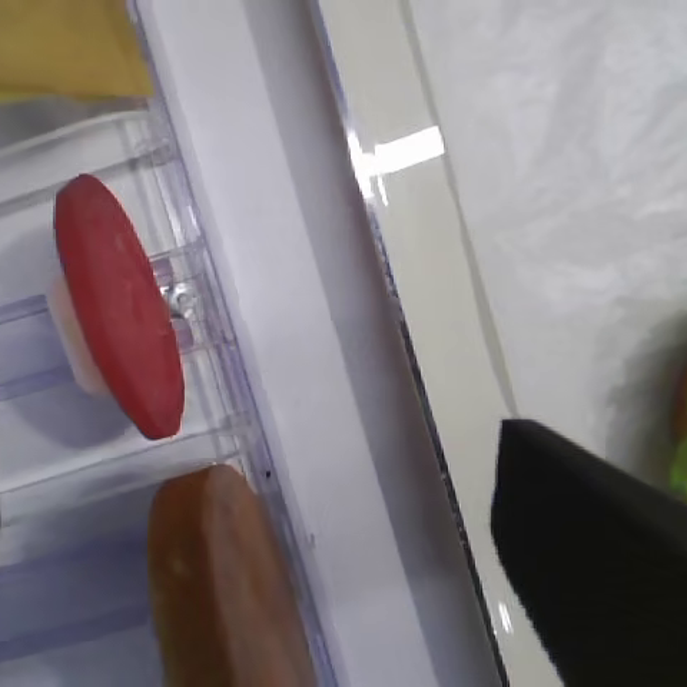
Looking down the gripper's axis, the fingertips are behind the upright flat red tomato slice seen at column 118, row 325 by 0.074 m.
Looking down the gripper's axis, the fingertips are behind the cheese seen at column 17, row 49 by 0.108 m.
Looking down the gripper's axis, the fingertips are behind the brown bun seen at column 218, row 588 by 0.038 m.
